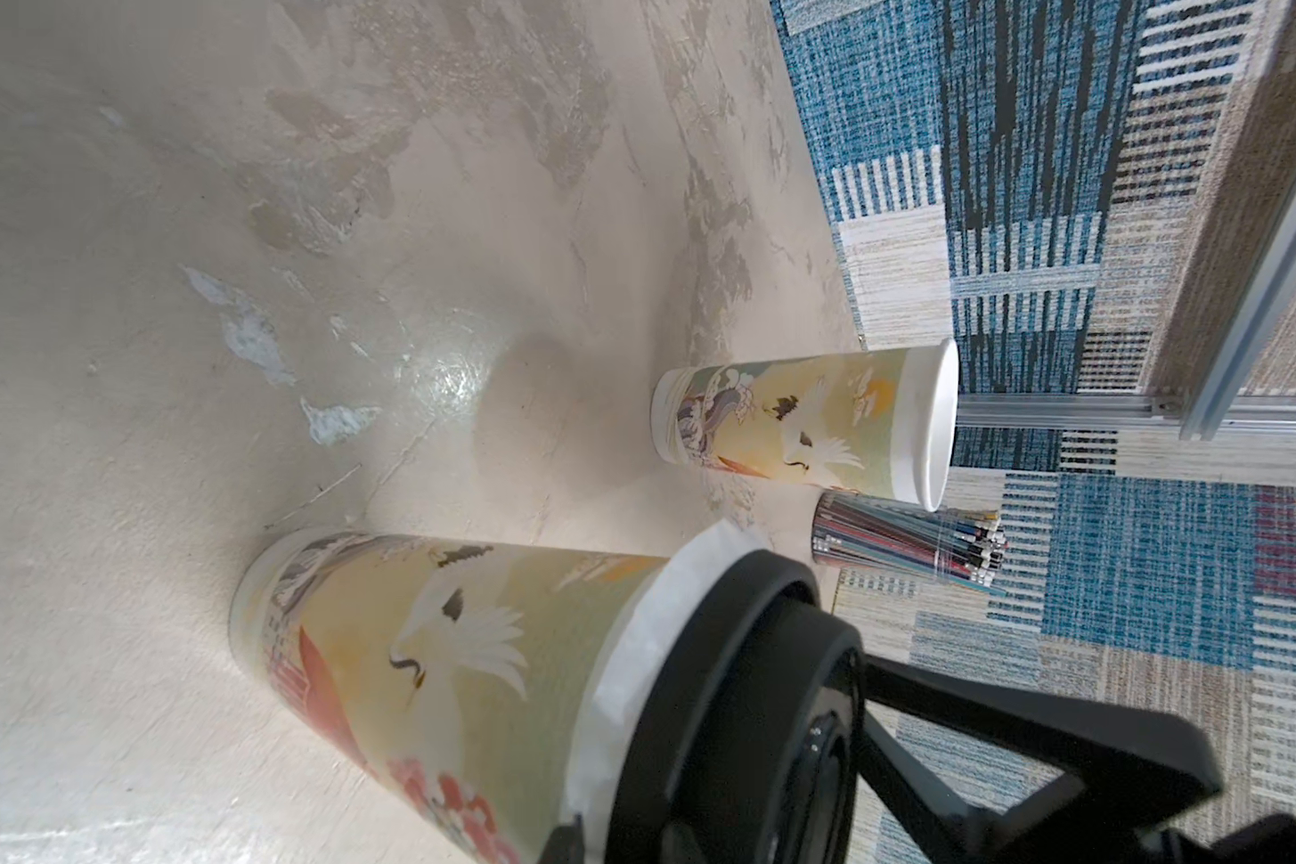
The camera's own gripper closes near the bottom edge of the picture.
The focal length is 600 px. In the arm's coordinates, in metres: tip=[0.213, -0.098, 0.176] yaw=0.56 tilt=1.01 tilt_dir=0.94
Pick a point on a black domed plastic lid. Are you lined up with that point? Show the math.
Black domed plastic lid: pixel (690, 730)
Going straight down, the gripper lands at: (498, 796)
Offset right in the image ~ 0.006 m
Offset up in the image ~ 0.020 m
Image right, in the arm's axes = (cos(yaw), sin(yaw)) = (cos(0.56), sin(0.56)) = (0.847, 0.531)
Image up, in the arm's axes = (-sin(yaw), cos(yaw)) = (-0.531, 0.847)
Move = offset right * image right + offset up * image up = 0.006 * (0.847, 0.531) + 0.020 * (-0.531, 0.847) = (-0.006, 0.020) m
Target = tip + move = (0.213, -0.098) + (-0.006, 0.020) = (0.207, -0.078) m
Length of the move = sqrt((-0.006)**2 + 0.020**2) = 0.021 m
Lined up (within 0.02 m)? 0.021 >= 0.02, so no
